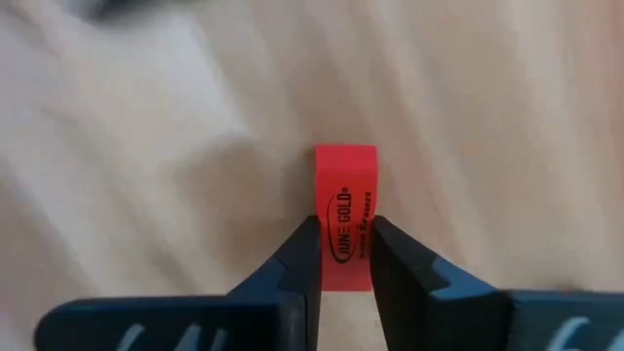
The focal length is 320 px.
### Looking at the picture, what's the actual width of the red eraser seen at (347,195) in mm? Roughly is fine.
17 mm

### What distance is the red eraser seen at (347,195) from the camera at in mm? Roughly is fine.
97 mm

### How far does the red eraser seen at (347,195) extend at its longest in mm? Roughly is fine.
48 mm

